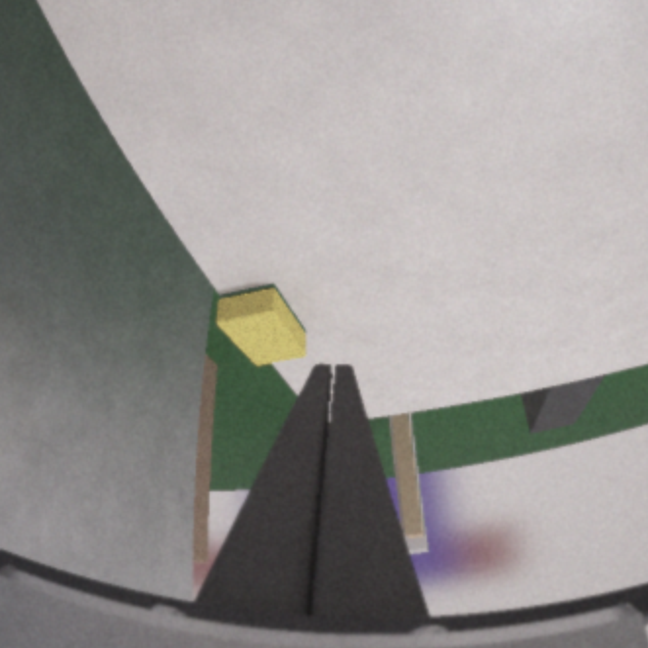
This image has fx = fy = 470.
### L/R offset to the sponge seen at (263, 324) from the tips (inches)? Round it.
4in left

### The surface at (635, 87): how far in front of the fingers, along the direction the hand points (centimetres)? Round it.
around 28cm

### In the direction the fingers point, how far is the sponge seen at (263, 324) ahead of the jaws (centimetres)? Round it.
around 30cm

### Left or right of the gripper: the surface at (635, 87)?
right

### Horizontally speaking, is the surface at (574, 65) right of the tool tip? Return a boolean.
true

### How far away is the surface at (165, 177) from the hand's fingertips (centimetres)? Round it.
around 32cm

